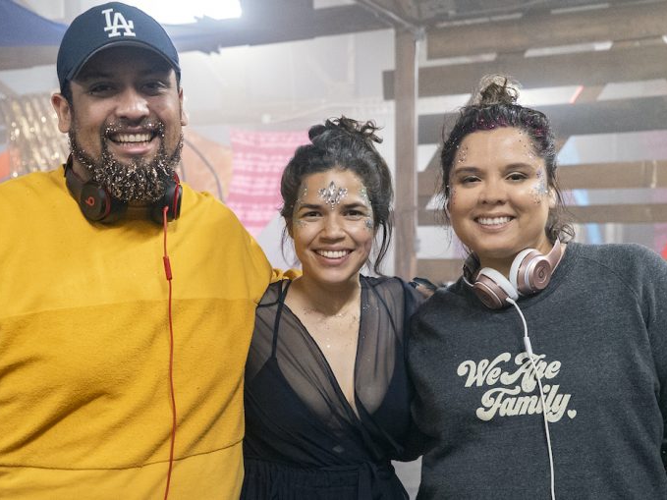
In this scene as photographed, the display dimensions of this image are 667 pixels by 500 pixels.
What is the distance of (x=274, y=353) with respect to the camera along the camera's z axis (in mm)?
1826

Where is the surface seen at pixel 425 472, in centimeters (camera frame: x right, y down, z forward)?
(20, 47, 154)

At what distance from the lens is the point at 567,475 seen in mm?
1392

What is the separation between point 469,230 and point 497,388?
0.34 m

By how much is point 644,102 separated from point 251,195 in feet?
16.7

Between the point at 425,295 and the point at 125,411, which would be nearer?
the point at 125,411

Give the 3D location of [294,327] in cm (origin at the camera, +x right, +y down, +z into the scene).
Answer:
(-10, 20, 186)

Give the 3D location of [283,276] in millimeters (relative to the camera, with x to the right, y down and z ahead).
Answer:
(-145, 77, 2074)

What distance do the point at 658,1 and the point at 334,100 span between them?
16.8 ft

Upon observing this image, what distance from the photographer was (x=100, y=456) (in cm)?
142

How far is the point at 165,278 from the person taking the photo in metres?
1.51

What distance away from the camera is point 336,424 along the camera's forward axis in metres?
1.80

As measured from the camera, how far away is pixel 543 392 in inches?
56.3

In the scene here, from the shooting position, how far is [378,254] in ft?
7.36

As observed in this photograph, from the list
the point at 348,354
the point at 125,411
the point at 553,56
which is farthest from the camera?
the point at 553,56

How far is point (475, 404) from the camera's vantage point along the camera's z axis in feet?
4.79

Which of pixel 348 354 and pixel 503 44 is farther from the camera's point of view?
pixel 503 44

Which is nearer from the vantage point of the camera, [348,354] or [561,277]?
[561,277]

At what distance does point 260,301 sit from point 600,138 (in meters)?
9.50

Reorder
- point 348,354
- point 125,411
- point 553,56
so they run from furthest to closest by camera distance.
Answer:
point 553,56 > point 348,354 > point 125,411

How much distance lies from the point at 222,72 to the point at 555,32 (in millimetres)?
6109

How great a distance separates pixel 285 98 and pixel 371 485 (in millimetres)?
8628

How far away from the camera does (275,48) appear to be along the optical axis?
10765 millimetres
